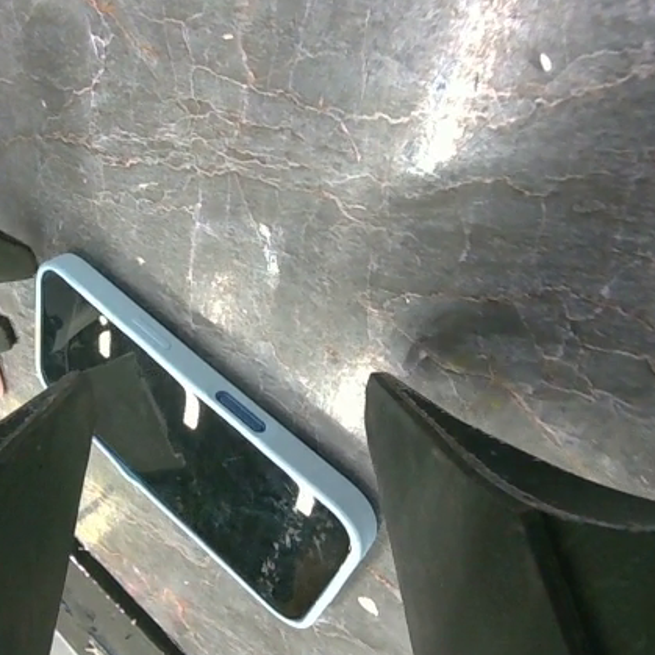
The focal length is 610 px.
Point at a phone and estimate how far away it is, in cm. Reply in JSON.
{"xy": [266, 507], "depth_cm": 19.4}
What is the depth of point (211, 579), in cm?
26.5
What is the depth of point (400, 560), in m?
0.120
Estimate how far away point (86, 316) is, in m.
0.221
